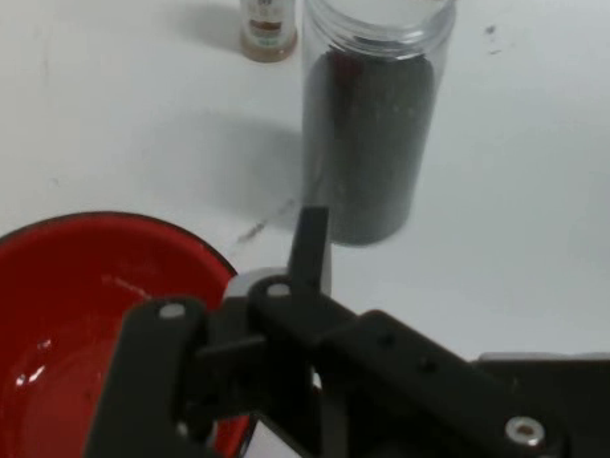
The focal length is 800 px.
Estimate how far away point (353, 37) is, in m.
0.312
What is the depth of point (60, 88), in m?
0.492
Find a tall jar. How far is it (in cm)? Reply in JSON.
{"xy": [378, 27], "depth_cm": 30.9}
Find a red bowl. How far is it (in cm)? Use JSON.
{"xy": [41, 298], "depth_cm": 38.3}
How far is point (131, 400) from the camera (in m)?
0.108
